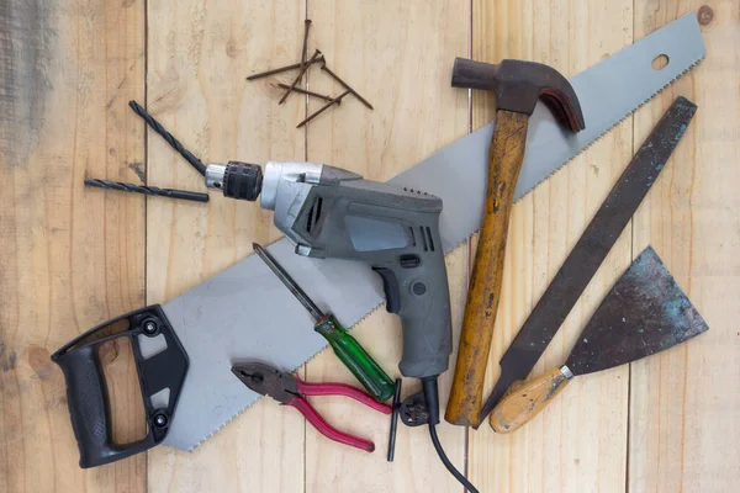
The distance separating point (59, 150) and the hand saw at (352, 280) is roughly 27.2 cm.
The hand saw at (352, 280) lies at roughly 58.0 cm from the camera.
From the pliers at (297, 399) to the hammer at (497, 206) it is 23.0 cm.
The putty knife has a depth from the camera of 58.7 cm.
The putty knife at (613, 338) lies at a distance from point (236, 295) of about 32.7 cm.
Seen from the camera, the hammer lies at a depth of 55.5 cm.
